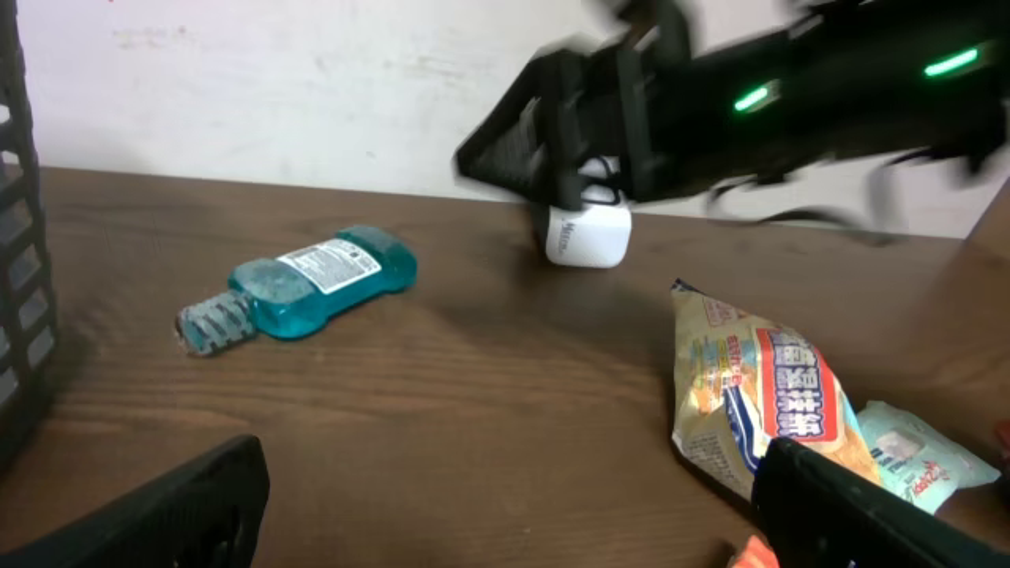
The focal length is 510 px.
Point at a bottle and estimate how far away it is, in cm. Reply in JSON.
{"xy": [292, 291], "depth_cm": 35.5}
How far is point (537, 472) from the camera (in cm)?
30.6
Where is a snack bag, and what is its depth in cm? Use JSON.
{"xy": [737, 369], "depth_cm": 33.7}
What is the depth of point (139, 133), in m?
0.52
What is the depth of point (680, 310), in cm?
40.3
